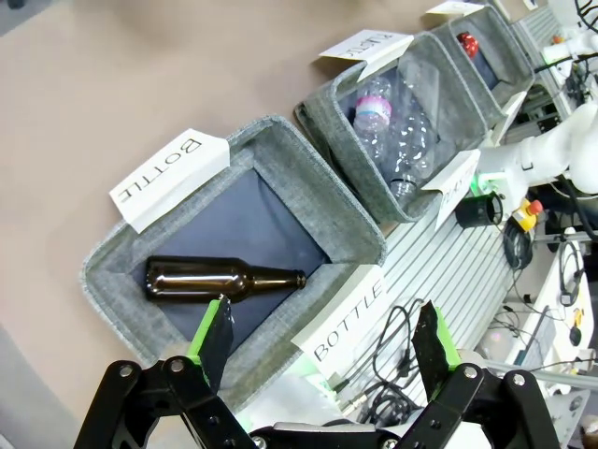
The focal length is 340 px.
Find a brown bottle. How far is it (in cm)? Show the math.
Position in the image: (175, 280)
Endpoints: (226, 258), (226, 296)
Apparent span = 296 − 258 = 38 px
Physical span ≈ 4.3 cm
Depth = focal length × physical span ÷ apparent span = 340 × 4.3 ÷ 38 = 38.5 cm
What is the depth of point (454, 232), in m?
0.791
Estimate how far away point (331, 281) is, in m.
0.430
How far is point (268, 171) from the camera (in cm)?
43.9
